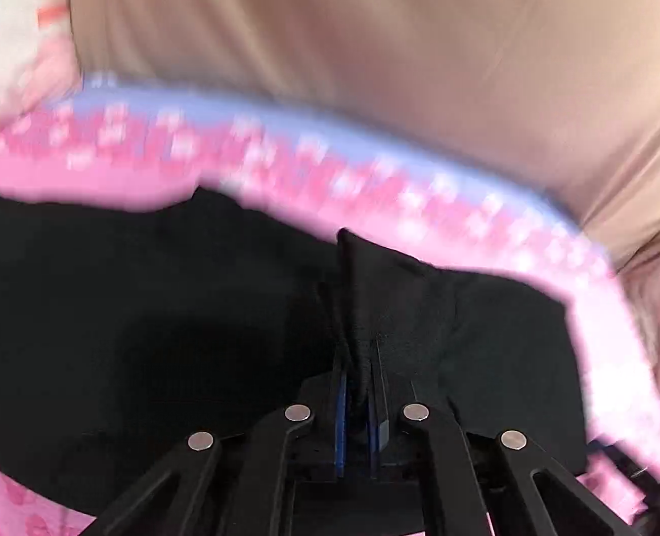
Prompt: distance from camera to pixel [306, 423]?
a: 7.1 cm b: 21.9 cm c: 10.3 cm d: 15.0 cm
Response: a

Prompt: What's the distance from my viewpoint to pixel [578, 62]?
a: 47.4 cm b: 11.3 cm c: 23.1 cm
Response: c

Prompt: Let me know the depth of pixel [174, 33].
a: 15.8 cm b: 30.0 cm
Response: b

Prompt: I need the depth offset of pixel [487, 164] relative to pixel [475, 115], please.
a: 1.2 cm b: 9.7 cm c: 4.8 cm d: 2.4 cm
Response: b

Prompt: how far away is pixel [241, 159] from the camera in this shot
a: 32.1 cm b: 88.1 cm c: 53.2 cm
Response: a

